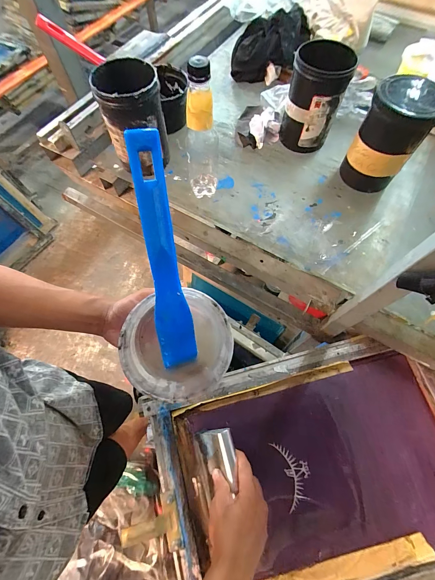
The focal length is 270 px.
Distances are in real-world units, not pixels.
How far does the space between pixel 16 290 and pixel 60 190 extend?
1.61m

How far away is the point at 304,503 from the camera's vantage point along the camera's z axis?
0.46 metres

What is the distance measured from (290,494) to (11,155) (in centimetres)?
191.5

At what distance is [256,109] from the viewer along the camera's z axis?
2.070 feet

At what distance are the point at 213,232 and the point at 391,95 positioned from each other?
1.211 feet

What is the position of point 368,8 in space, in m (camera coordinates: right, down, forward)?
(0.395, -0.739, 0.704)

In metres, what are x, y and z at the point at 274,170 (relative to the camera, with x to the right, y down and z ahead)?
(0.124, -0.261, 0.584)

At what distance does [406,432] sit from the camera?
47.4 centimetres

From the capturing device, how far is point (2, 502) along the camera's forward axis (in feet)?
0.86

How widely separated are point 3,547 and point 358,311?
51.6 centimetres

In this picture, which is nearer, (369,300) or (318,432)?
(369,300)

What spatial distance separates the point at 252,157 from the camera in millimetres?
597

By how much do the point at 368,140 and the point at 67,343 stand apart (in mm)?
1390

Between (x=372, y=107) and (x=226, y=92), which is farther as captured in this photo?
(x=226, y=92)

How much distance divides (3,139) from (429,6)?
89.06 inches

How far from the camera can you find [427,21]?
0.84m

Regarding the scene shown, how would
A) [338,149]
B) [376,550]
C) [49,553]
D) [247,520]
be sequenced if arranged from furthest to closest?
1. [338,149]
2. [376,550]
3. [49,553]
4. [247,520]

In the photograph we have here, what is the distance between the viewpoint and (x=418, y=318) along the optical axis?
44.0 centimetres

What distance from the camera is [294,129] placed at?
0.57m

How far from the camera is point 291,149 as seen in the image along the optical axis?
60.3 centimetres

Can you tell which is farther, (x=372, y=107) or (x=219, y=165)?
(x=219, y=165)

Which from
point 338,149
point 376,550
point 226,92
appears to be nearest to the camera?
point 376,550

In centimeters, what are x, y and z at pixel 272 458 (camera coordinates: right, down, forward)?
(10.1, 31.2, 49.0)
